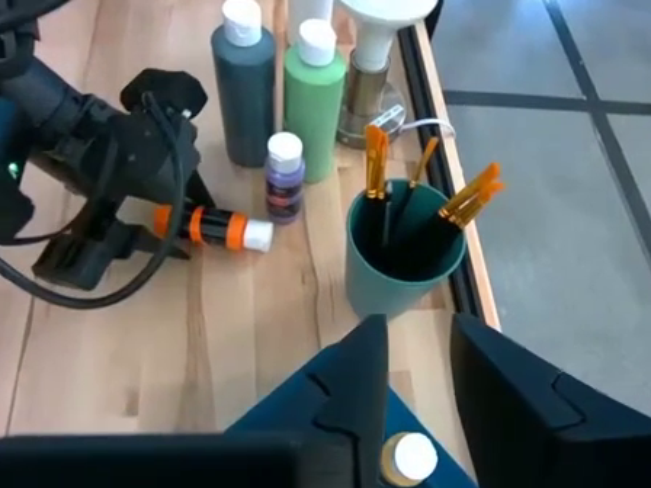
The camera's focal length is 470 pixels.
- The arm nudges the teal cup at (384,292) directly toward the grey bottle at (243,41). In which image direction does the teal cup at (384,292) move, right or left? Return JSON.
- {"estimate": "left"}
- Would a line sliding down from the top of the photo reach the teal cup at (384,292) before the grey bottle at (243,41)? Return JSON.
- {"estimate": "no"}
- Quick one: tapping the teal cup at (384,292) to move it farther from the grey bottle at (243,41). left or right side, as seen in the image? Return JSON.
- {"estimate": "left"}
